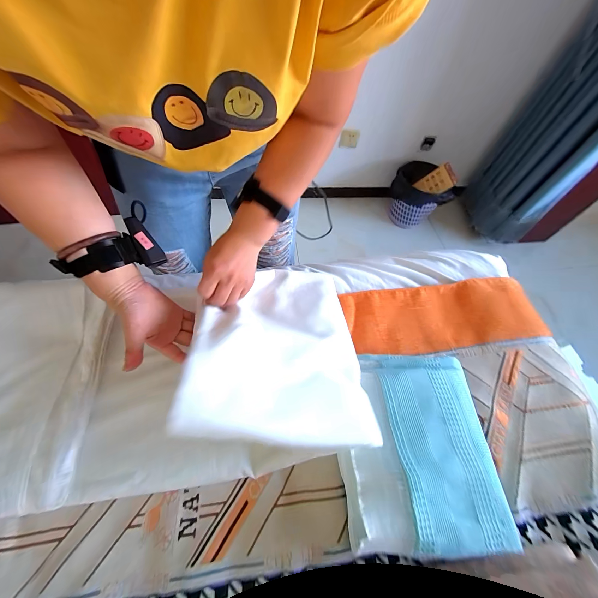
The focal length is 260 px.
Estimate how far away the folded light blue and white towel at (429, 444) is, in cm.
34.8
